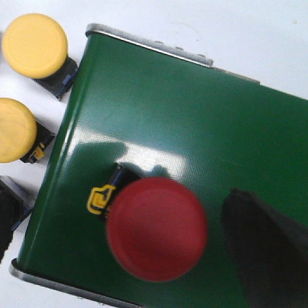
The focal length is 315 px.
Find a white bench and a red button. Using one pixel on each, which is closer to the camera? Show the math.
White bench: at (273, 38), depth ≈ 27.4 cm
Red button: at (155, 227), depth ≈ 13.9 cm
Compare the depths: 13.9 < 27.4
Closer: red button
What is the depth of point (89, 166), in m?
0.191
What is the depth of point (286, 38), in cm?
27.5
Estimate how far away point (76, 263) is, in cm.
18.8
